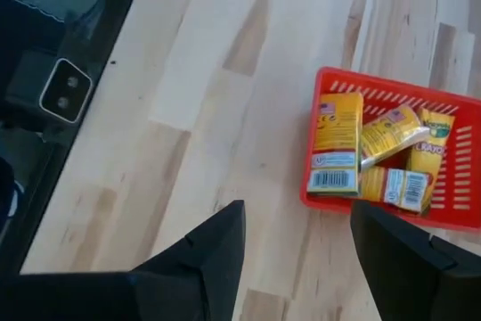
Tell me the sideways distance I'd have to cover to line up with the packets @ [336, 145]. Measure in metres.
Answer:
right 0.035
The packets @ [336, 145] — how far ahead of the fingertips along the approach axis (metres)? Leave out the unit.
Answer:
0.117
